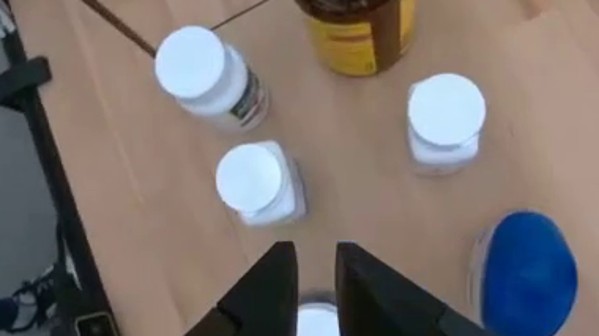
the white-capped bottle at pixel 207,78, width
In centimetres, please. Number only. 4.8
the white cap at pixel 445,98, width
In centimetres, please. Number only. 3.9
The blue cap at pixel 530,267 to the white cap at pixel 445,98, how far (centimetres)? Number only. 9.5
